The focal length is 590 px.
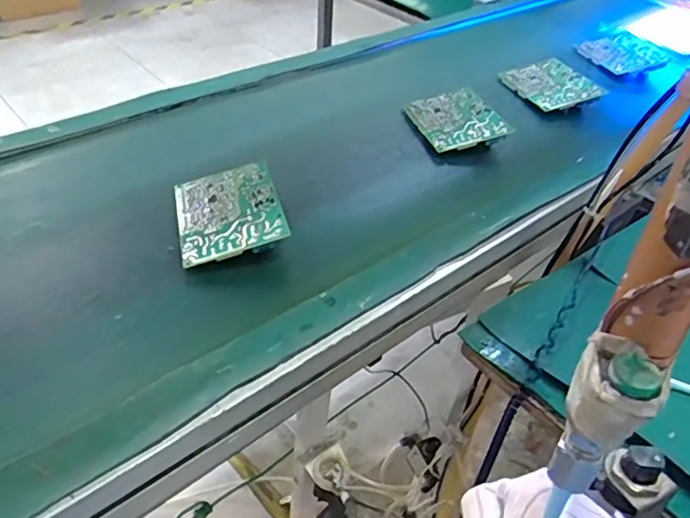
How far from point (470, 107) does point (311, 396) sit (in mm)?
460

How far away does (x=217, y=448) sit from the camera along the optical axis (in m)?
0.44

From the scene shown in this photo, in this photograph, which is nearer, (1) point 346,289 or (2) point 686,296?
(2) point 686,296

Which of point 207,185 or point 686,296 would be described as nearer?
point 686,296

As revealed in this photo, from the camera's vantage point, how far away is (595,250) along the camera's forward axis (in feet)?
2.10

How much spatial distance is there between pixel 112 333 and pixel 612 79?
0.82 meters

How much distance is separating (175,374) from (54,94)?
2.21 m

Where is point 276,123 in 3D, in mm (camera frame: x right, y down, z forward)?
(-88, -174, 754)

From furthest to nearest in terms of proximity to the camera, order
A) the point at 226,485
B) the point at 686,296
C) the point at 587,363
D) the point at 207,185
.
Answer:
the point at 226,485 → the point at 207,185 → the point at 587,363 → the point at 686,296

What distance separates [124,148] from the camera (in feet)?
2.26

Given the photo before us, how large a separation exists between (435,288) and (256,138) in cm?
30.6

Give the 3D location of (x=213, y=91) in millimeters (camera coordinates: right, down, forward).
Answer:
(-178, -227, 792)

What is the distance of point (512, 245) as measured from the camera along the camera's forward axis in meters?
0.61

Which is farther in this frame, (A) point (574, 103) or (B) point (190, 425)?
(A) point (574, 103)

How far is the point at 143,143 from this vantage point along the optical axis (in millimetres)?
692

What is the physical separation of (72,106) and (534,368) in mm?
2211

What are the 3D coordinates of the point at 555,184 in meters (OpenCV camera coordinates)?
(0.250, -0.089, 0.696)

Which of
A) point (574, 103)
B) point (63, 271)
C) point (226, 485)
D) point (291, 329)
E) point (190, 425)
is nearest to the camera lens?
point (190, 425)

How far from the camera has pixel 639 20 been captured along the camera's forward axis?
125.3 cm

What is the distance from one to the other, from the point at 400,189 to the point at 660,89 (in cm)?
56.8

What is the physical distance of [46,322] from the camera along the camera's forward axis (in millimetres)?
482

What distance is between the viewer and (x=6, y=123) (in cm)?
210.2

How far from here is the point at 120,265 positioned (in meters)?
0.54
